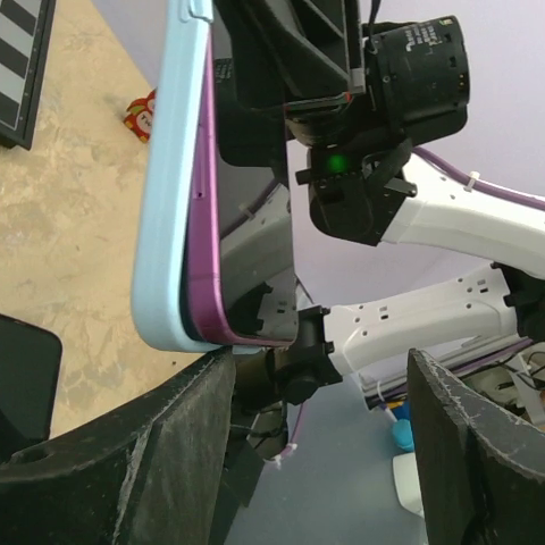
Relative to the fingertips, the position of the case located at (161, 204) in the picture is higher.
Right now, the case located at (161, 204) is 0.06 m from the gripper tips.
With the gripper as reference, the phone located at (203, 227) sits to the left.
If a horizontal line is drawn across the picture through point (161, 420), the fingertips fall above it.
